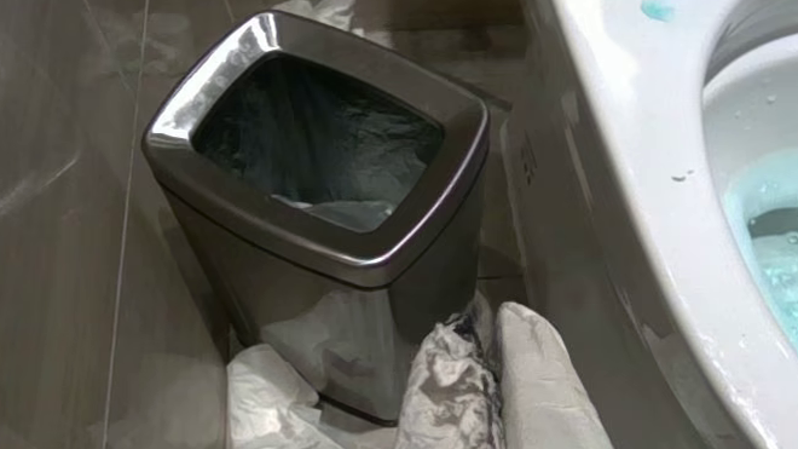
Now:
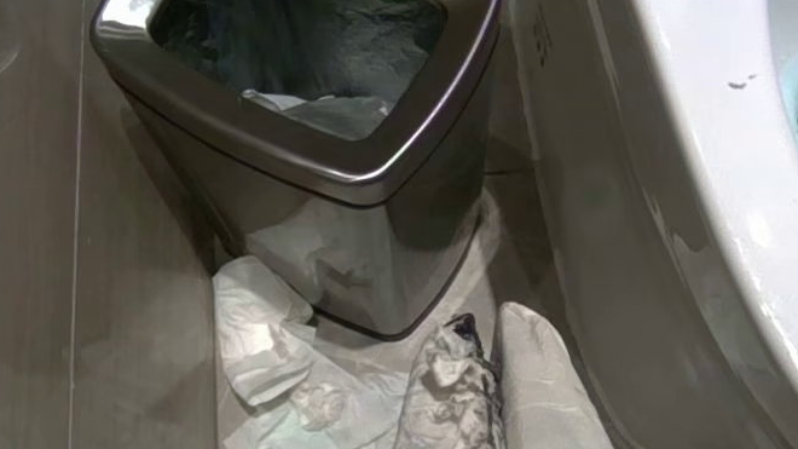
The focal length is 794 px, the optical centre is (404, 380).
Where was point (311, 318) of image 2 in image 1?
[317, 403]
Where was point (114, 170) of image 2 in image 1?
[150, 259]
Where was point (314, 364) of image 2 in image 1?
[319, 444]
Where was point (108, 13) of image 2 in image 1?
[157, 128]
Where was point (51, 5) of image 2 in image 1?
[110, 119]
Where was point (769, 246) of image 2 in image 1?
[708, 303]
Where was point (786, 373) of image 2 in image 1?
[726, 405]
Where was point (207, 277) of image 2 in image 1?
[222, 365]
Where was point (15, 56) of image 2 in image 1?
[80, 156]
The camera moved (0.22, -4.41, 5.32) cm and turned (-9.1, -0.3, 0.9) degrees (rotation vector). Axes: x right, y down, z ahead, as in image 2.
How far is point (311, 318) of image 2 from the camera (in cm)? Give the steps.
Same point in image 1: (317, 403)
Lens distortion: small
Without the rotation = (317, 403) rotated by (9.1, 0.3, -0.9) degrees = (320, 278)
Disparity in y = 278 - 318 = -40 px
Pixels from centre = 278 - 380 = -102 px
Depth = (focal length * move down - pixels from centre * move ahead) / disparity = (794 * (-4.41) - (-102) * 5.32) / (-40) = (-3501.54 - (-542.64)) / (-40) = -2958.9 / (-40) = 74.0 cm
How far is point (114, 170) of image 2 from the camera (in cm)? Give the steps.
Same point in image 1: (150, 259)
Lens distortion: small
Without the rotation = (150, 259) rotated by (9.1, 0.3, -0.9) degrees = (142, 130)
Disparity in y = 130 - 170 = -40 px
Pixels from centre = 130 - 380 = -250 px
Depth = (focal length * move down - pixels from centre * move ahead) / disparity = (794 * (-4.41) - (-250) * 5.32) / (-40) = (-3501.54 - (-1330)) / (-40) = -2171.54 / (-40) = 54.3 cm
